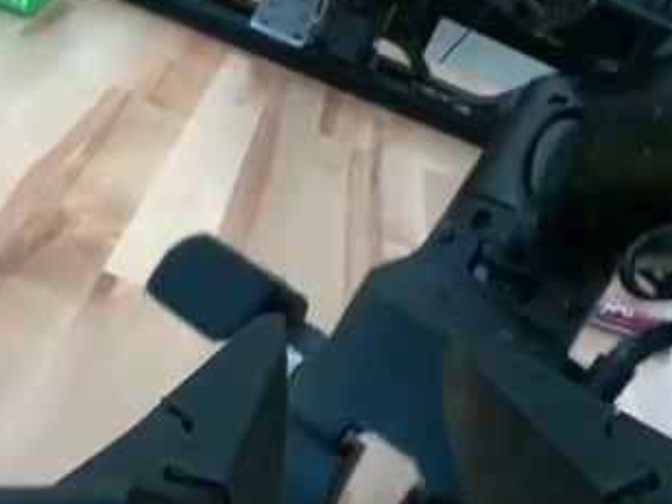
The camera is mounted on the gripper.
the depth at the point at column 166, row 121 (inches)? 17.7
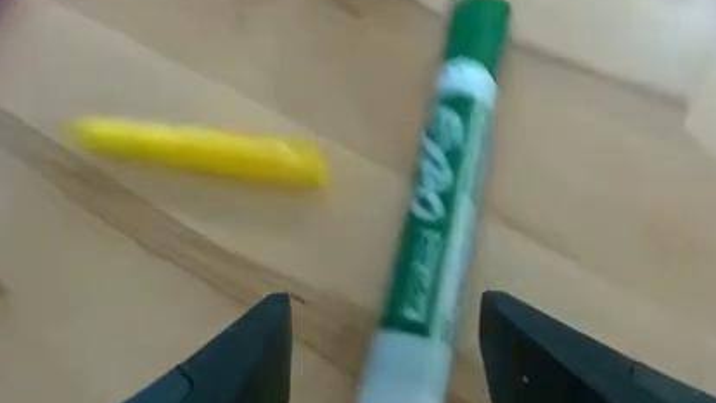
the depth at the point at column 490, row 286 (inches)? 5.7
